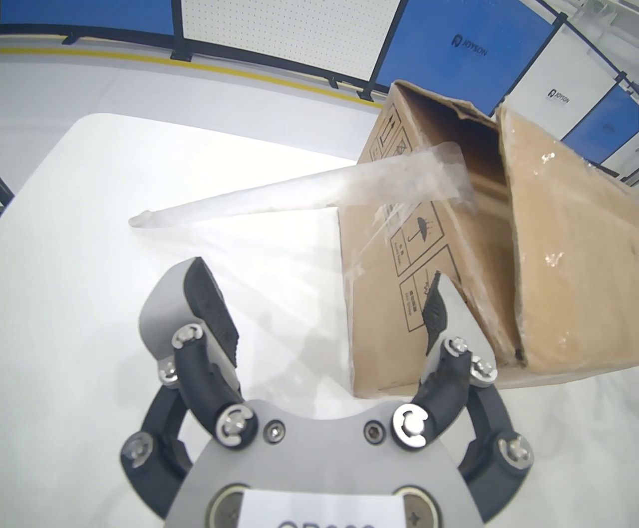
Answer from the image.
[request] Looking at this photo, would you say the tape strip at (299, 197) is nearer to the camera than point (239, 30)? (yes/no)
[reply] Yes.
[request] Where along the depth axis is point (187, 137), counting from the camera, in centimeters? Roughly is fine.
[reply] 33
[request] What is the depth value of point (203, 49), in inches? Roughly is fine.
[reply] 64
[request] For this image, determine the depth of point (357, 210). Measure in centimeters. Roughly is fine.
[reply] 26
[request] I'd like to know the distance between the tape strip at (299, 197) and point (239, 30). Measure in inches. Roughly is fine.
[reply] 87
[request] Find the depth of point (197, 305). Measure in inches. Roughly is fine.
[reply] 4
